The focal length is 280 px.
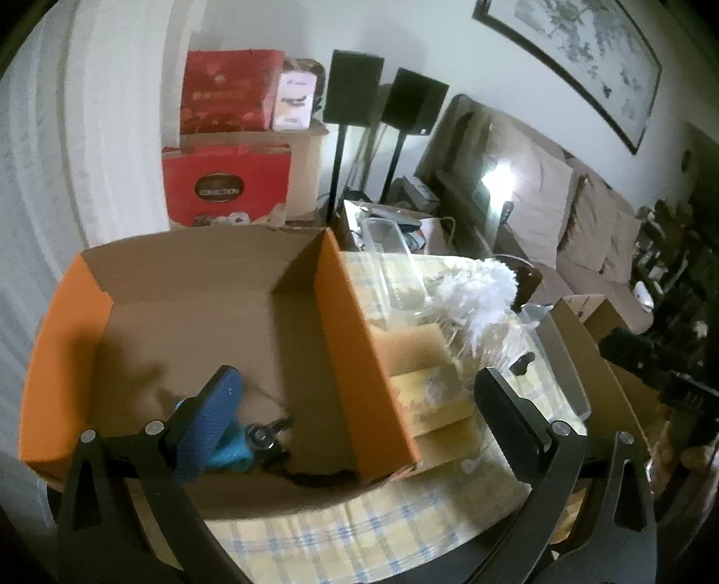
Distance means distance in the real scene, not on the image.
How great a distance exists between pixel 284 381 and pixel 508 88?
1.367 m

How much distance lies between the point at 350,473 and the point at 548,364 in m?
0.339

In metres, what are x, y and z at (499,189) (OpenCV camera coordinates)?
(0.408, -0.287, 0.683)

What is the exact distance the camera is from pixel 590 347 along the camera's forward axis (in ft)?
1.044

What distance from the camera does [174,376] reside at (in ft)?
0.723

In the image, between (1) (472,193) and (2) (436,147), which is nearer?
(1) (472,193)

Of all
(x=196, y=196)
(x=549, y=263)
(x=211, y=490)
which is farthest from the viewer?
(x=549, y=263)

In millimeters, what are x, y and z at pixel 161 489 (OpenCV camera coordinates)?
(-45, 46, 39)

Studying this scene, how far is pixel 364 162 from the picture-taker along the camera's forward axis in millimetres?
1066

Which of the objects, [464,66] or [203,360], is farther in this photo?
[464,66]

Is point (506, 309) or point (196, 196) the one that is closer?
point (506, 309)

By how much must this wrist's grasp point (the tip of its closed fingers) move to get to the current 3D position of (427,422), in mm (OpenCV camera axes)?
(52, 63, 52)

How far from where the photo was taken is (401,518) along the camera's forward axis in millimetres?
174

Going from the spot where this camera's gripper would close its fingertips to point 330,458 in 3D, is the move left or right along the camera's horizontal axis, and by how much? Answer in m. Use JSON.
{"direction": "left", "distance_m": 0.023}

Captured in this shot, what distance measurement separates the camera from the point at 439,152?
1.023 meters

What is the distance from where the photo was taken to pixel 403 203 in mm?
1101

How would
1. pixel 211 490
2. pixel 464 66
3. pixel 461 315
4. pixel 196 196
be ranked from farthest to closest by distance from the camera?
1. pixel 464 66
2. pixel 196 196
3. pixel 461 315
4. pixel 211 490

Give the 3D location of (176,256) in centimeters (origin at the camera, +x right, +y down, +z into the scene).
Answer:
(-19.4, -3.6, 25.0)

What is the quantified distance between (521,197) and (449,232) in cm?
35.9

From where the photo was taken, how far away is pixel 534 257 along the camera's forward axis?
971 millimetres

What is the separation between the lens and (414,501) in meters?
0.188

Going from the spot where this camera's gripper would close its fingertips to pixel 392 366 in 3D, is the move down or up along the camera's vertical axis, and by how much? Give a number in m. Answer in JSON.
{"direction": "down", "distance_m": 0.025}

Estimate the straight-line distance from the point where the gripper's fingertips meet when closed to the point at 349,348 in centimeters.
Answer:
9.6

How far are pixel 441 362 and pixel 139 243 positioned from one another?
0.318m

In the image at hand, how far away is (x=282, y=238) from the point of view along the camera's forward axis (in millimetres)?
283

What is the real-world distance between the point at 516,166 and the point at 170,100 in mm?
1098

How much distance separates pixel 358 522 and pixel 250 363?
180mm
